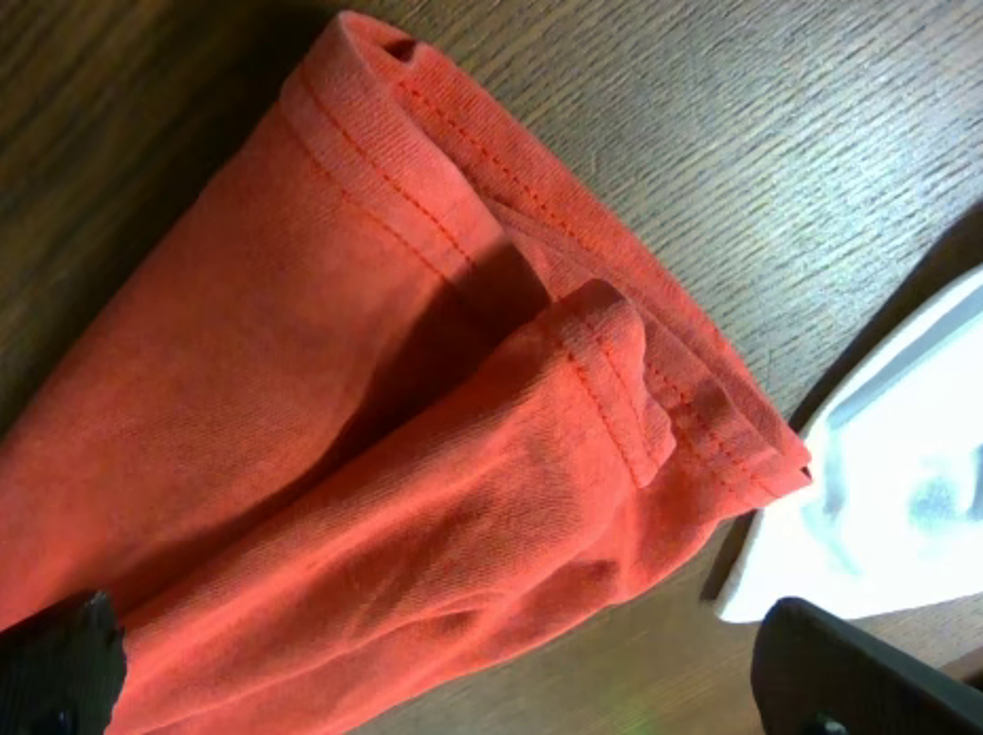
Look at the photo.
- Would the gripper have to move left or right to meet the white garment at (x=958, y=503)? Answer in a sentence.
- The lateral correction needed for the white garment is to the right.
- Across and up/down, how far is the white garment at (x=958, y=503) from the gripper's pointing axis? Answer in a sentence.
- The sideways and vertical offset from the gripper's axis to the white garment at (x=958, y=503) is 14.7 centimetres right and 4.1 centimetres down.
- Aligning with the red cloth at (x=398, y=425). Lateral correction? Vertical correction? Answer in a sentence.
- The lateral and vertical move bringing the gripper in line with the red cloth is 0.9 centimetres left and 0.0 centimetres up.
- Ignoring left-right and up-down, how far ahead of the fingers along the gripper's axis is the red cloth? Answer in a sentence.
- Measured along the approach axis, the fingertips are short of the red cloth by 5.9 centimetres.
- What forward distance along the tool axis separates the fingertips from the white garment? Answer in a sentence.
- The approach depth from the fingertips to the white garment is about 9.0 centimetres.
